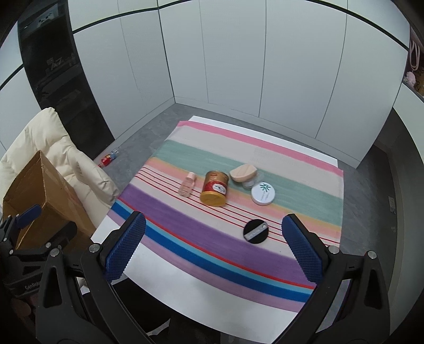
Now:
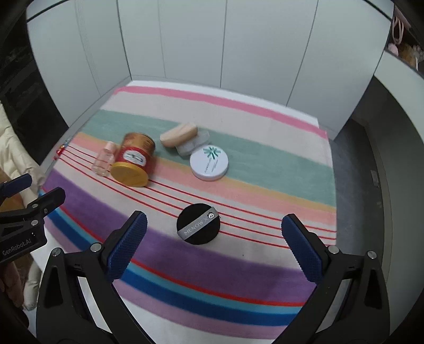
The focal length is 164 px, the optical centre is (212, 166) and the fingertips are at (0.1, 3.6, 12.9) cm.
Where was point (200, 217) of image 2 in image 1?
[257, 227]
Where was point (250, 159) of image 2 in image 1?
[288, 193]
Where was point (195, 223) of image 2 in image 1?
[255, 230]
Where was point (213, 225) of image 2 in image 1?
[264, 232]
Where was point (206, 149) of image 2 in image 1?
[261, 184]
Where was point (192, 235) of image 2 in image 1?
[252, 238]
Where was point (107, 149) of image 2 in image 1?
[190, 178]
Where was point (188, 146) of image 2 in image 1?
[250, 182]
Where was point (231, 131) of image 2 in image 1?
[276, 171]
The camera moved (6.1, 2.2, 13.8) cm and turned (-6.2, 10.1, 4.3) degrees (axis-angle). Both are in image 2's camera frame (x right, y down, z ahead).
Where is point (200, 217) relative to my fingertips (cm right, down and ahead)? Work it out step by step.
In image 1: (257, 227)
Lens distortion: too large to triangulate
Depth by eye: about 19.3 cm
Right of the camera: about -1.5 cm
Down from the camera: about 6.2 cm
From the fingertips = (right, down, depth) - fingertips = (-1.5, 6.2, 19.3) - (0.1, 3.6, 12.9) = (-1.6, 2.6, 6.4) cm
Is that point where the fingertips would close? no
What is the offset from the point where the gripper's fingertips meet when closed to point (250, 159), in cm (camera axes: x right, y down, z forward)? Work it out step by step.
In image 1: (288, 193)
Lens distortion: too large to triangulate
Depth by eye: about 26.2 cm
Right of the camera = (x - centre x) * depth / focal length = (250 - 212) * 26.2 / 164 = 6.1 cm
Down from the camera = (y - centre y) * depth / focal length = (159 - 166) * 26.2 / 164 = -1.1 cm
From the fingertips = (right, down, depth) - fingertips = (6.1, -1.1, 26.2) - (0.1, 3.6, 12.9) = (6.0, -4.7, 13.3) cm
Is that point where the fingertips would close? no
